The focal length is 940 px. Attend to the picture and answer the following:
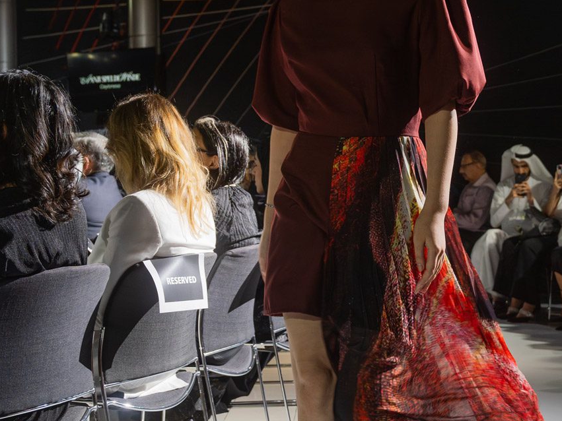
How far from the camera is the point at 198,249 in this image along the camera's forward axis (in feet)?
9.11

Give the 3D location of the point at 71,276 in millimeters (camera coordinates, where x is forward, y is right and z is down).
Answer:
(1989, -429, 137)

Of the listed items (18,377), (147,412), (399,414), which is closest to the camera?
(399,414)

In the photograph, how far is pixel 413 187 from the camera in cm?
168

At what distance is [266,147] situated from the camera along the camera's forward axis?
10301 mm

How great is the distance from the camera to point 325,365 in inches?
66.3

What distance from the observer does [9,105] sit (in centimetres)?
236

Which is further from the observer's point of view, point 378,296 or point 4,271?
point 4,271

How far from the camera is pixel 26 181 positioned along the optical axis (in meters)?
2.35

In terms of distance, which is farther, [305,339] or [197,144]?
[197,144]

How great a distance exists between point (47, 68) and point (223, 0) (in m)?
3.08

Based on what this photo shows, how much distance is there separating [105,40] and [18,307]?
31.4 ft

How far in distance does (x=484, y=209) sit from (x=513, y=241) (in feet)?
1.96

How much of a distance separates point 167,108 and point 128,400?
3.15 feet

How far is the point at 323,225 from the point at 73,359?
0.74 meters

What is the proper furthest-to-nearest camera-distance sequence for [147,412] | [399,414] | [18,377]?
[147,412] > [18,377] > [399,414]

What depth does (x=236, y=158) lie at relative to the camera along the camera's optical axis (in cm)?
388

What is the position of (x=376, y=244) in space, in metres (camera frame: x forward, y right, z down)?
(1.64, 0.17, 0.06)

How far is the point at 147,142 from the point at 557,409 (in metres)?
1.91

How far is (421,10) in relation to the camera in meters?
1.65

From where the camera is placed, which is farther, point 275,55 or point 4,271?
point 4,271

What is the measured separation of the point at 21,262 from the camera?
7.56 ft

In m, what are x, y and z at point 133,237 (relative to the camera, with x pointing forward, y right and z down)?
(2.63, -0.40, 0.08)
